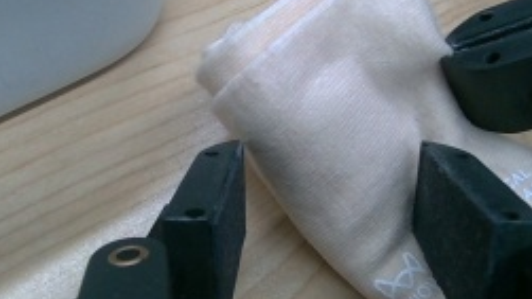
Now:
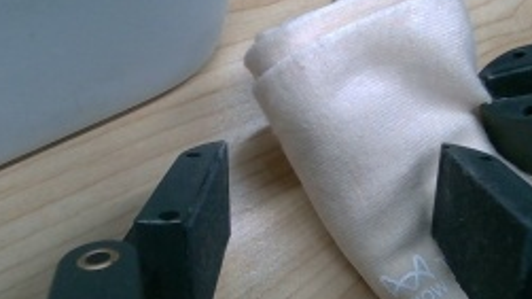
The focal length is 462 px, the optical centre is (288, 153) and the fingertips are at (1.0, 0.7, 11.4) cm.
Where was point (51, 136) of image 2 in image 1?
out of view
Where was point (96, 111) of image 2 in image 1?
[28, 91]
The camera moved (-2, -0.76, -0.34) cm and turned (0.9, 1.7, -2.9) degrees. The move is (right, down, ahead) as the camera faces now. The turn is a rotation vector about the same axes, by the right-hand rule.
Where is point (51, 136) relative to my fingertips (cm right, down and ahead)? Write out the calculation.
In image 1: out of view, so can't triangulate
Depth by eye ≈ 12.1 cm
Right of the camera = (x - centre x) × depth / focal length = (51 - 288) × 12.1 / 462 = -6.2 cm
Down from the camera = (y - centre y) × depth / focal length = (136 - 153) × 12.1 / 462 = -0.4 cm
Offset = (right, down, depth) - fingertips = (-6.2, -0.4, 12.1) - (1.0, 0.7, 11.4) = (-7.2, -1.1, 0.7) cm
If I closed now, would that point be between the fingertips? no
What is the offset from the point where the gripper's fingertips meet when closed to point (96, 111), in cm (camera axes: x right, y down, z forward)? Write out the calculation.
In image 1: (28, 91)
Lens distortion: small
Without the rotation = (28, 91) rotated by (-0.9, -1.7, 2.9) degrees = (14, 84)
Shift in x = 14 - 96 = -82 px
Pixels from centre = 14 - 288 = -274 px
Depth = (focal length × move right - pixels from centre × move ahead) / shift = (462 × (-2) - (-274) × (-0.34)) / (-82) = (-924 - 93.16) / (-82) = -1017.16 / (-82) = 12.4 cm
Right of the camera = (x - centre x) × depth / focal length = (96 - 288) × 12.4 / 462 = -5.2 cm
Down from the camera = (y - centre y) × depth / focal length = (111 - 153) × 12.4 / 462 = -1.1 cm
Offset = (right, down, depth) - fingertips = (-5.2, -1.1, 12.4) - (1.0, 0.7, 11.4) = (-6.2, -1.8, 1.0) cm
If I closed now, would that point be between the fingertips? no
